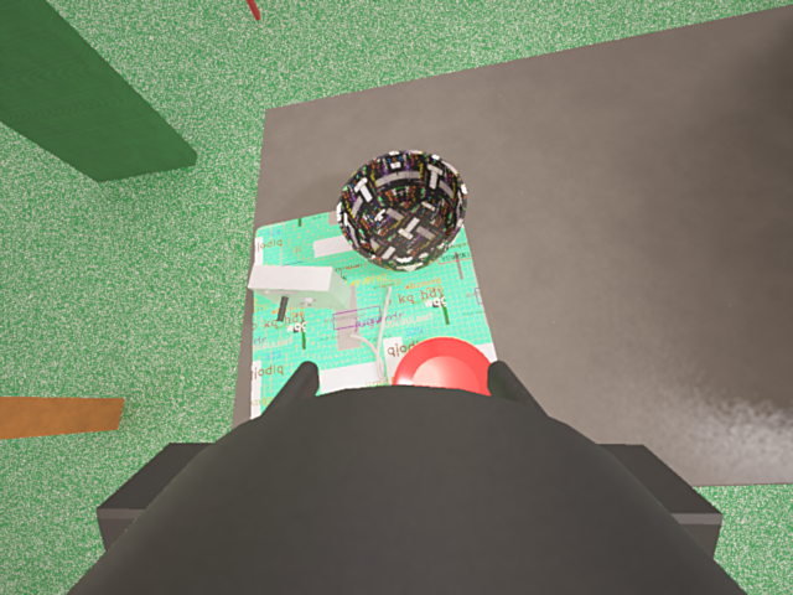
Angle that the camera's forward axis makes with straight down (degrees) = 21
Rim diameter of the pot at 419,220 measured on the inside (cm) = 16
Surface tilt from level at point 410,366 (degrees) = 31
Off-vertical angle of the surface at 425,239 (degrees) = 90
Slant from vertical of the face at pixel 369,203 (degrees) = 22
